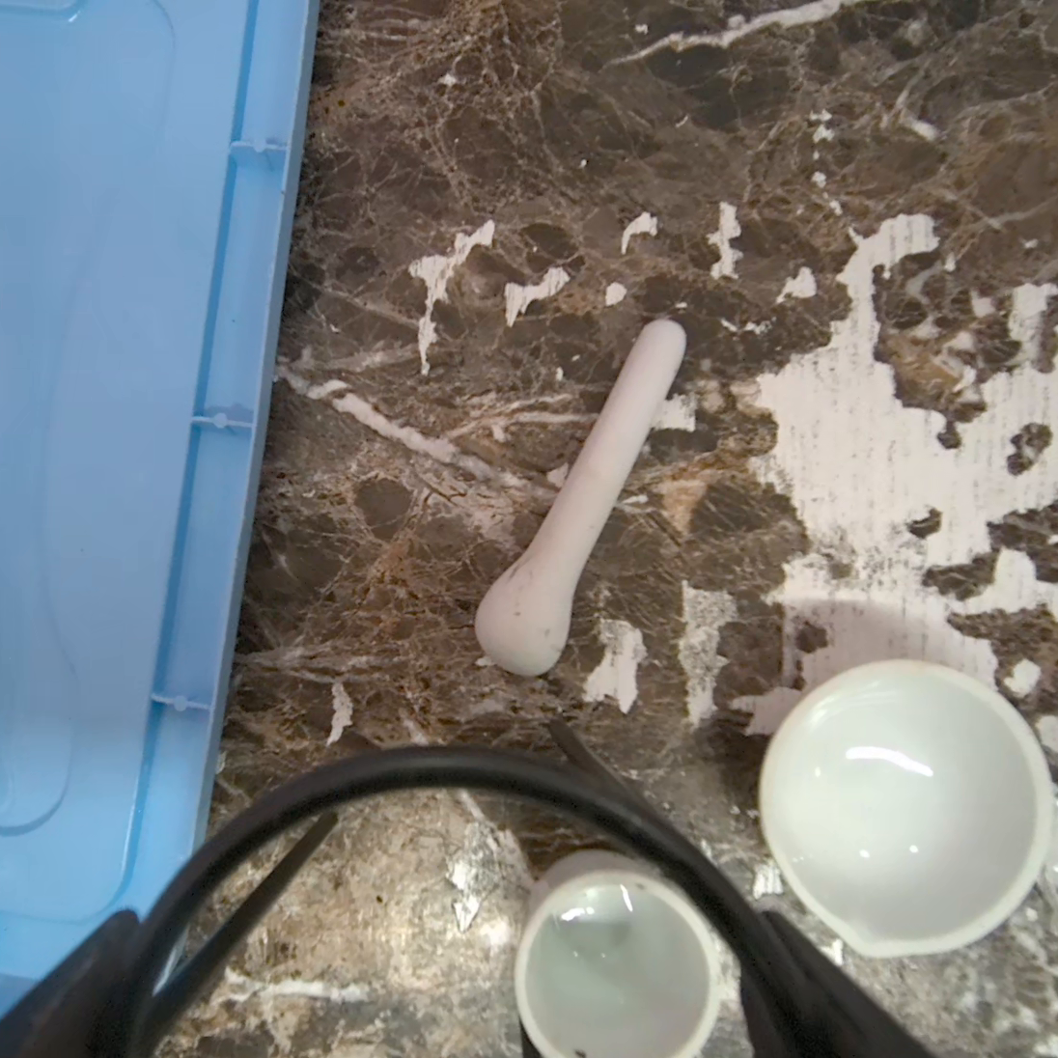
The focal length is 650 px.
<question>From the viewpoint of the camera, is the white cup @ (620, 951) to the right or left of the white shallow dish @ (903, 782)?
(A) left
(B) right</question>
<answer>A</answer>
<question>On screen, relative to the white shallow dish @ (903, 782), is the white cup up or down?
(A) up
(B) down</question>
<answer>B</answer>
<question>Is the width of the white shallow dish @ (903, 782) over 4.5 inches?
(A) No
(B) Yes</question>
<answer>A</answer>
